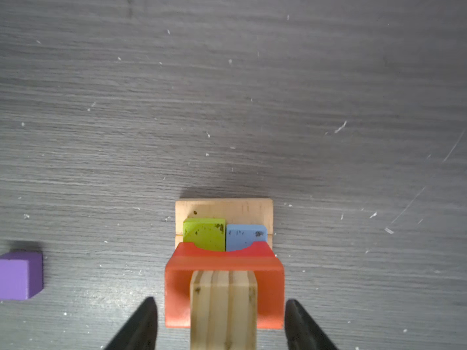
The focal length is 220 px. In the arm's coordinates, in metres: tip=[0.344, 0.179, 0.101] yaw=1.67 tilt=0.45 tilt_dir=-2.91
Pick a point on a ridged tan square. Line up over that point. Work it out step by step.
Ridged tan square: pixel (223, 312)
Where the gripper would land: (222, 308)
Error right in the image ≈ 0.001 m
Error up in the image ≈ -0.001 m
Image right, in the arm's axes = (cos(yaw), sin(yaw)) = (cos(1.67), sin(1.67)) = (-0.099, 0.995)
Image up, in the arm's axes = (-sin(yaw), cos(yaw)) = (-0.995, -0.099)
Move = error right × image right + error up × image up = 0.001 × (-0.099, 0.995) + (-0.001) × (-0.995, -0.099) = (0.001, 0.001) m
New position = tip + move = (0.344, 0.179) + (0.001, 0.001) = (0.345, 0.180) m
Distance to move = √(0.001² + 0.001²) = 0.001 m
Lined up before the move (within 0.02 m)? 0.001 < 0.02, so yes
